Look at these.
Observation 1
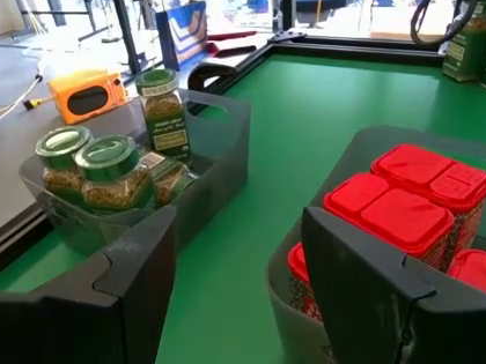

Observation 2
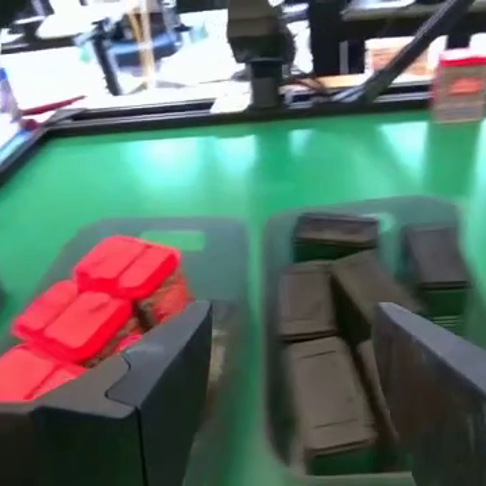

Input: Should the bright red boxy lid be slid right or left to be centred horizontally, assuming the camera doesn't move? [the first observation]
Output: Left
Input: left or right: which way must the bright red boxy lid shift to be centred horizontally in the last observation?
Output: Right
